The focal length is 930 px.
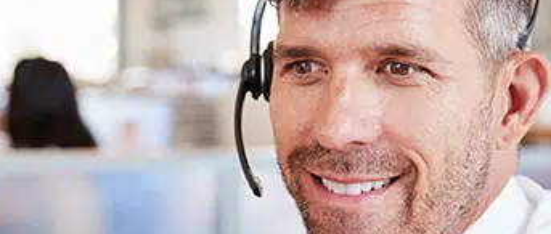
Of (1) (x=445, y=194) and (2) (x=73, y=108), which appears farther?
(2) (x=73, y=108)

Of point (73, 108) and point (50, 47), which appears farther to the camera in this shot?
point (50, 47)

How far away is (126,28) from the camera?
12656 millimetres

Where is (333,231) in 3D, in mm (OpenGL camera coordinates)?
(53, -105, -863)

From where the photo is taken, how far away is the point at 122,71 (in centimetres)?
1281

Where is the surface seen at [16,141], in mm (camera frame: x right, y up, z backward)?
(-992, -96, -3545)

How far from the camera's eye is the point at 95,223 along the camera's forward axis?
223 centimetres

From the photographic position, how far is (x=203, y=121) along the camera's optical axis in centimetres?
883

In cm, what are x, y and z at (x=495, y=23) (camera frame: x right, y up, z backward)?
(20, 9, -87)

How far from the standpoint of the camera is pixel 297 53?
0.87 meters

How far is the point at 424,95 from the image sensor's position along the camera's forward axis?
824 mm

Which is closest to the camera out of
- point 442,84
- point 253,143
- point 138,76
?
point 442,84

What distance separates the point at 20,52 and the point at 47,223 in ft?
36.6

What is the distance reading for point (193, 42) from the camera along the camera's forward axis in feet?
42.5

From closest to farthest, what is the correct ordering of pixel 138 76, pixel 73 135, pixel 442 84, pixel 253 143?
pixel 442 84
pixel 73 135
pixel 253 143
pixel 138 76

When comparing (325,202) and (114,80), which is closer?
(325,202)

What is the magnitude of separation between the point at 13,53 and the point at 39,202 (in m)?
11.3

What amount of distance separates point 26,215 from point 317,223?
1.45 meters

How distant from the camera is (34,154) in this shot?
227cm

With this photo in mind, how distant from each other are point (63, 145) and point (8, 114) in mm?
251

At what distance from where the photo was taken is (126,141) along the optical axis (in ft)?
10.8

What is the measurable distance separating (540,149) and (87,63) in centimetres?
1106

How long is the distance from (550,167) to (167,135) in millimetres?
3826
